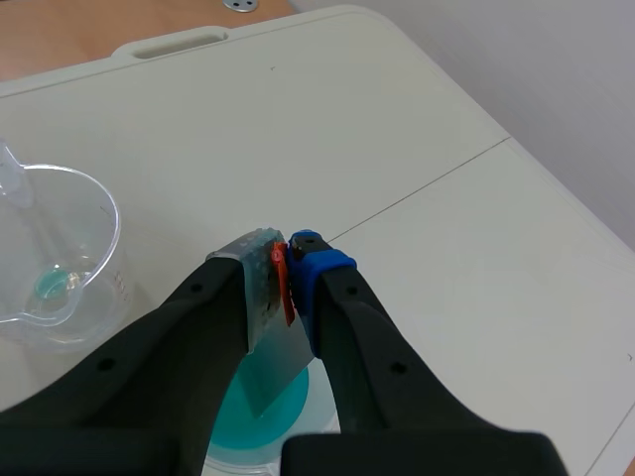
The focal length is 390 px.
Question: Less than 0.6m from the camera: is that where pixel (112, 173) is? (yes/no)
Answer: yes

Question: Hey, which is nearer the camera, pixel (203, 161) or pixel (585, 245)?
Answer: pixel (203, 161)

Question: Looking at this photo, would you say pixel (478, 381) is nearer to the camera than pixel (526, 258)? (yes/no)
Answer: yes

Question: Which one is less deep in the scene, pixel (363, 125) or pixel (452, 319)?
Answer: pixel (452, 319)

Question: Estimate the real-world distance between pixel (478, 381) and pixel (585, 245).
Answer: 0.205m

